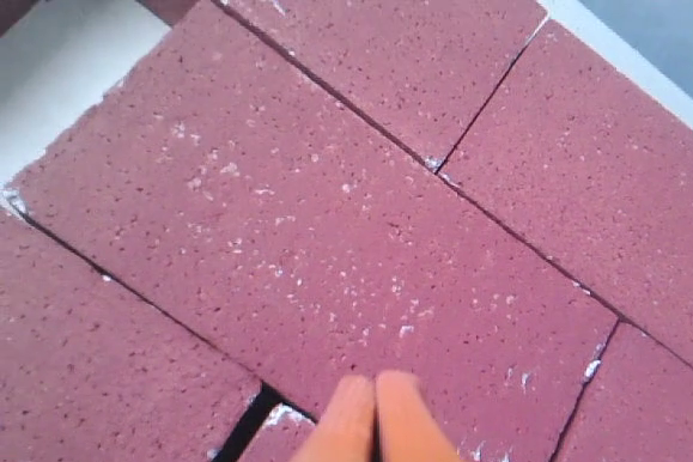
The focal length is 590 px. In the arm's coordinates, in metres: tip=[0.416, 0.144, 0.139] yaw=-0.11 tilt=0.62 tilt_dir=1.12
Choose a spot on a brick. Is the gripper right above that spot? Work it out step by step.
Brick: pixel (572, 156)
Going straight down, the gripper lands at: (305, 407)
Gap right in the image ≈ 0.128 m
Gap up in the image ≈ 0.122 m
Image right, in the arm's axes = (cos(yaw), sin(yaw)) = (cos(-0.11), sin(-0.11)) = (0.994, -0.110)
Image up, in the arm's axes = (-sin(yaw), cos(yaw)) = (0.110, 0.994)
Move = gap right × image right + gap up × image up = 0.128 × (0.994, -0.110) + 0.122 × (0.110, 0.994) = (0.141, 0.107) m
Target = tip + move = (0.416, 0.144) + (0.141, 0.107) = (0.557, 0.251) m
Distance to move = √(0.141² + 0.107²) = 0.177 m
Lined up (within 0.02 m)? 0.177 ≥ 0.02, so no
